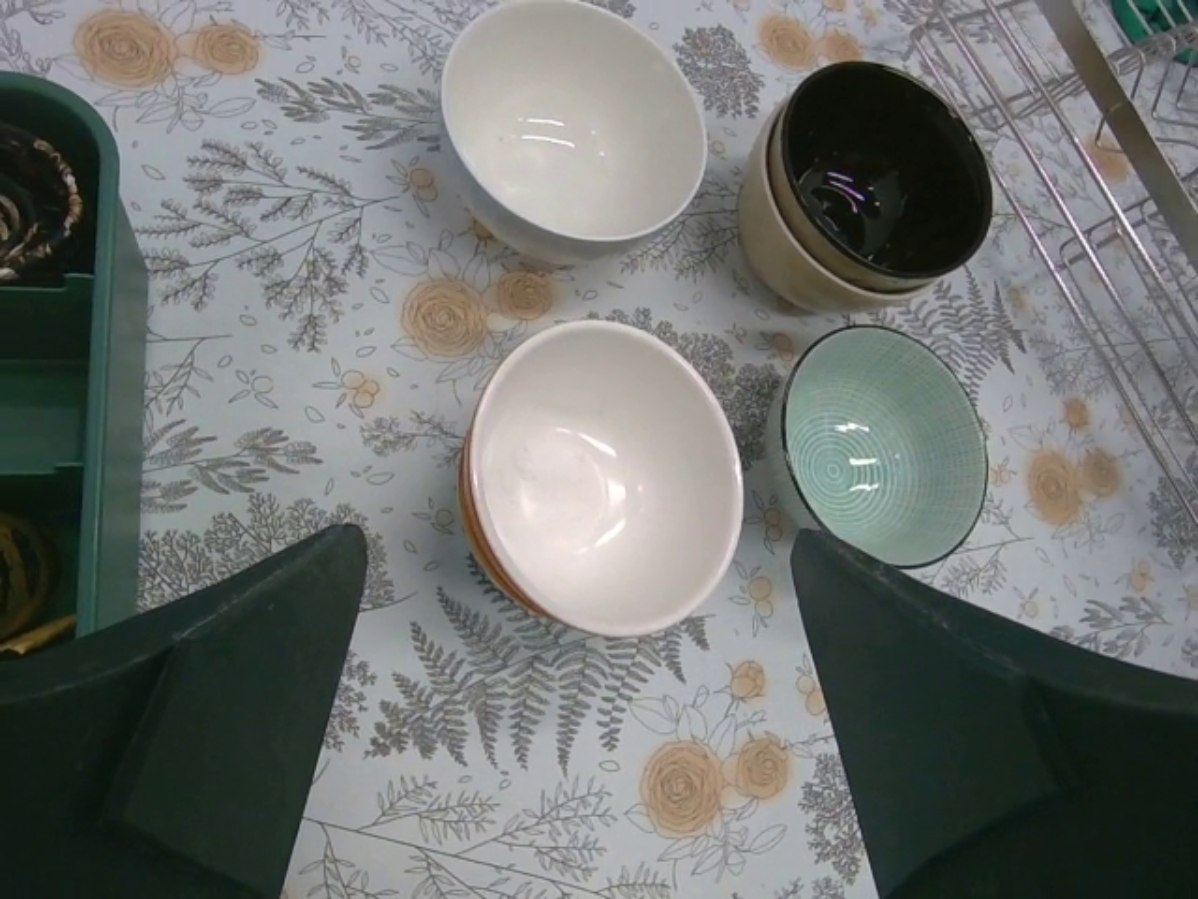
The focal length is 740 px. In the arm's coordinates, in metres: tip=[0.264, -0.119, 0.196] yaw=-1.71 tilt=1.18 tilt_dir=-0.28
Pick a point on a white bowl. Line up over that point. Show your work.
White bowl: at (605, 463)
Spot straight below the gripper: (441, 607)
Offset right in the image ≈ 0.062 m
Offset up in the image ≈ 0.061 m
Image right, in the arm's axes = (cos(yaw), sin(yaw)) = (cos(-1.71), sin(-1.71)) = (-0.139, -0.990)
Image up, in the arm's axes = (-sin(yaw), cos(yaw)) = (0.990, -0.139)
Move = offset right × image right + offset up × image up = 0.062 × (-0.139, -0.990) + 0.061 × (0.990, -0.139) = (0.052, -0.070) m
Goal = tip + move = (0.264, -0.119) + (0.052, -0.070) = (0.316, -0.189) m
Distance to move = √(0.052² + (-0.070)²) = 0.087 m
Already lined up (within 0.02 m)? 0.087 ≥ 0.02, so no
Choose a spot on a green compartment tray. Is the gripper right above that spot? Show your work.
Green compartment tray: at (72, 336)
Spot straight below the gripper: (441, 607)
Offset right in the image ≈ -0.143 m
Offset up in the image ≈ 0.088 m
Image right, in the arm's axes = (cos(yaw), sin(yaw)) = (cos(-1.71), sin(-1.71)) = (-0.139, -0.990)
Image up, in the arm's axes = (-sin(yaw), cos(yaw)) = (0.990, -0.139)
Move = offset right × image right + offset up × image up = -0.143 × (-0.139, -0.990) + 0.088 × (0.990, -0.139) = (0.107, 0.129) m
Goal = tip + move = (0.264, -0.119) + (0.107, 0.129) = (0.371, 0.010) m
Distance to move = √(0.107² + 0.129²) = 0.168 m
Lined up (within 0.02 m)? 0.168 ≥ 0.02, so no
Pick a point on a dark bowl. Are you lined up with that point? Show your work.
Dark bowl: at (888, 173)
Spot straight below the gripper: (441, 607)
Offset right in the image ≈ 0.203 m
Offset up in the image ≈ 0.220 m
Image right, in the arm's axes = (cos(yaw), sin(yaw)) = (cos(-1.71), sin(-1.71)) = (-0.139, -0.990)
Image up, in the arm's axes = (-sin(yaw), cos(yaw)) = (0.990, -0.139)
Move = offset right × image right + offset up × image up = 0.203 × (-0.139, -0.990) + 0.220 × (0.990, -0.139) = (0.190, -0.232) m
Goal = tip + move = (0.264, -0.119) + (0.190, -0.232) = (0.454, -0.351) m
Distance to move = √(0.190² + (-0.232)²) = 0.300 m
Lined up (within 0.02 m)? 0.300 ≥ 0.02, so no
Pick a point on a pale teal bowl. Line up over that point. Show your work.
Pale teal bowl: at (880, 441)
Spot straight below the gripper: (441, 607)
Offset right in the image ≈ 0.210 m
Offset up in the image ≈ 0.087 m
Image right, in the arm's axes = (cos(yaw), sin(yaw)) = (cos(-1.71), sin(-1.71)) = (-0.139, -0.990)
Image up, in the arm's axes = (-sin(yaw), cos(yaw)) = (0.990, -0.139)
Move = offset right × image right + offset up × image up = 0.210 × (-0.139, -0.990) + 0.087 × (0.990, -0.139) = (0.057, -0.220) m
Goal = tip + move = (0.264, -0.119) + (0.057, -0.220) = (0.321, -0.339) m
Distance to move = √(0.057² + (-0.220)²) = 0.227 m
Already lined up (within 0.02 m)? 0.227 ≥ 0.02, so no
